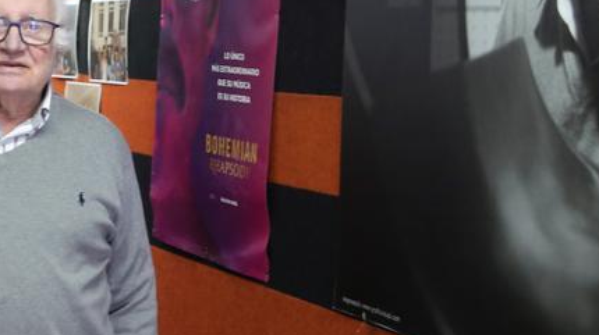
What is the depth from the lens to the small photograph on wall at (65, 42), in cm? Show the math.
Opposite edges: (68, 0), (65, 79)
Physical span across the line of sight ≈ 21.1 cm
Apparent span = √((68 - 65)² + (79 - 0)²) = 79 px
Focal length ≈ 1630 px
Depth = focal length · physical span / apparent span = 1630 · 21.1 / 79 = 435.4 cm
